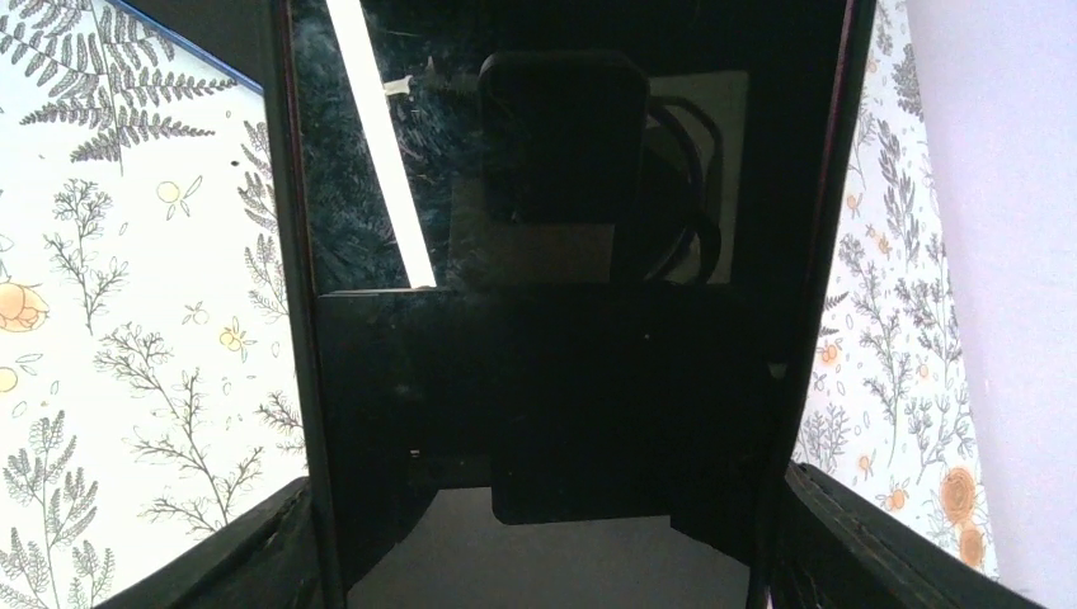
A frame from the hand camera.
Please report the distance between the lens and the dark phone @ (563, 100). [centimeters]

7.7 cm

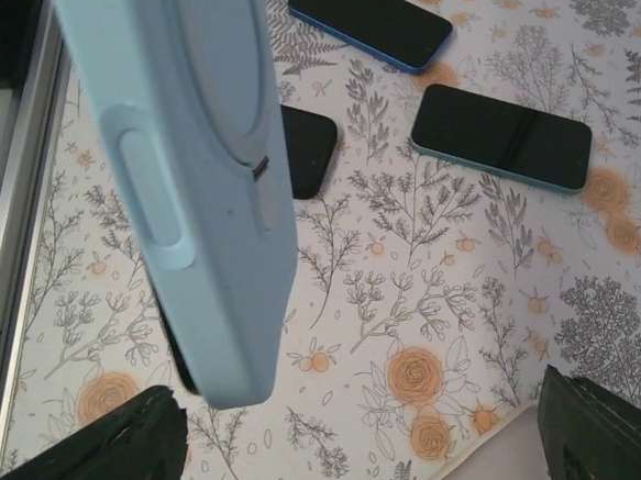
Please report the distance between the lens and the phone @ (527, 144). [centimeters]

39.0 cm

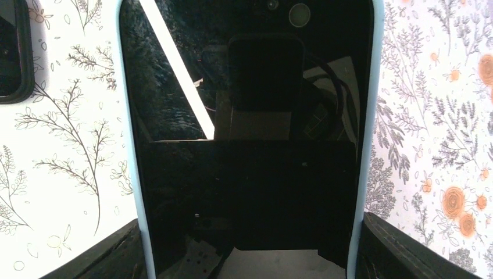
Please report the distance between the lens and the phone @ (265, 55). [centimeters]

6.7 cm

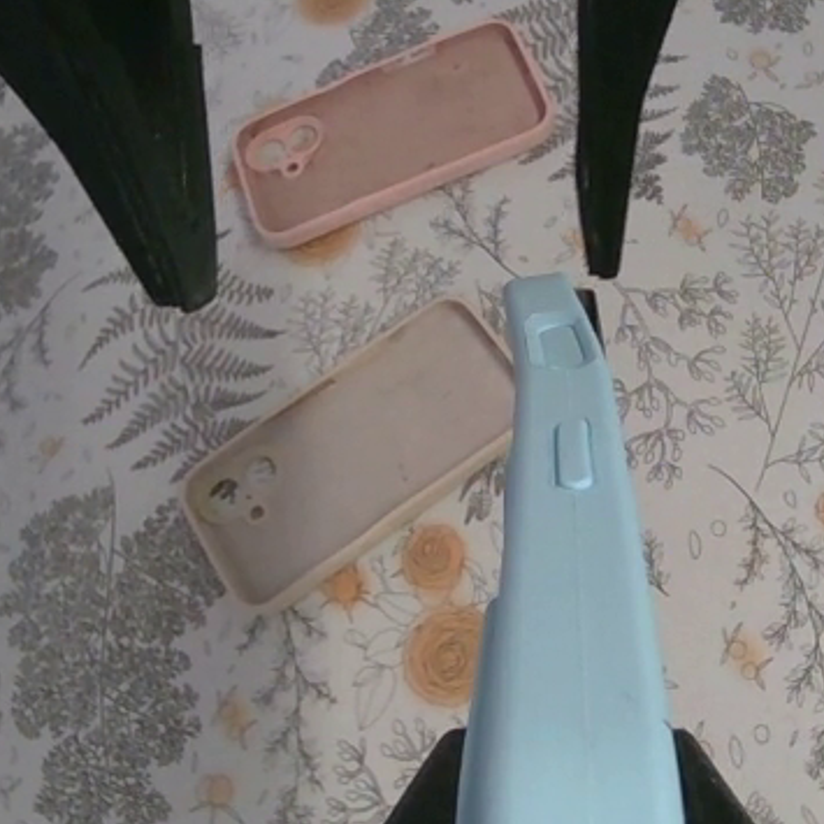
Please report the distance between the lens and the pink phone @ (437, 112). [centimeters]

49.0 cm

